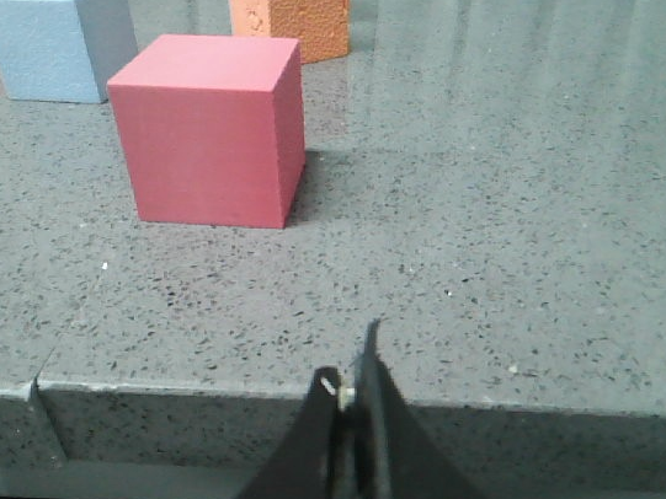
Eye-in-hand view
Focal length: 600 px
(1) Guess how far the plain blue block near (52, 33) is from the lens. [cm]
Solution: 34.3 centimeters
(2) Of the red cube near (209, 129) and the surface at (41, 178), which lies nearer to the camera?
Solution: the red cube near (209, 129)
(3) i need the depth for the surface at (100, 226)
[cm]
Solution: 25.5 centimeters
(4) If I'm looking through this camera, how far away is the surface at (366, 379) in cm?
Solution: 10.5 centimeters
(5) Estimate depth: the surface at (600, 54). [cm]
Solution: 42.1 centimeters
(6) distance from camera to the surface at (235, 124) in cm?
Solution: 22.6 centimeters
